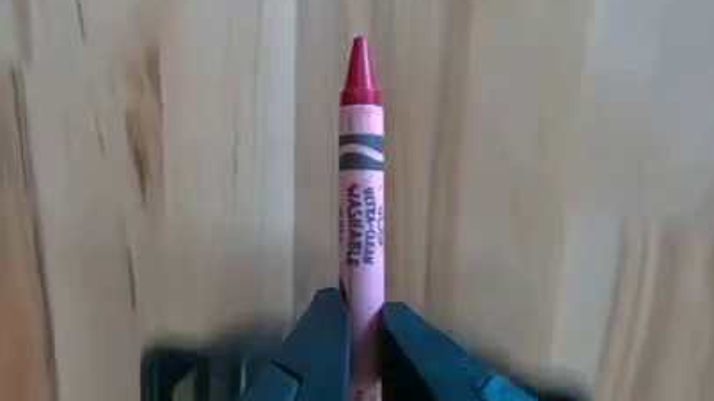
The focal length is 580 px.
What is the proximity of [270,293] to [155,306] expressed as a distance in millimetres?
42

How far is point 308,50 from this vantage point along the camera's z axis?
183mm

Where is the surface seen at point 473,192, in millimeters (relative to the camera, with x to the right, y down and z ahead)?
(37, -2, 188)

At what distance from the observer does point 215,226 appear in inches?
7.64

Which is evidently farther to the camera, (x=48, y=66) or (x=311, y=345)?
(x=48, y=66)

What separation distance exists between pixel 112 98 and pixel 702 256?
197 millimetres

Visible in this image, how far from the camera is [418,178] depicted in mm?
188

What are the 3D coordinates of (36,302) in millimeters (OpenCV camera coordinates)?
(-117, 37, 202)

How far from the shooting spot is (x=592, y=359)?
0.195 m

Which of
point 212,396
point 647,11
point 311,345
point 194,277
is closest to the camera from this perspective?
point 311,345

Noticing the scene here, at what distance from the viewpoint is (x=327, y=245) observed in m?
0.193

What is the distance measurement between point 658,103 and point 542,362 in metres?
0.090

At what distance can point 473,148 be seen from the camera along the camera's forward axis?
0.186 m

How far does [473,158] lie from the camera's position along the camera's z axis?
18.7cm

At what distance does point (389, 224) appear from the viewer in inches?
7.53

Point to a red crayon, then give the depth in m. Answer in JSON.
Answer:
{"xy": [357, 187], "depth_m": 0.102}

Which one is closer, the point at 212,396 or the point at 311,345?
the point at 311,345
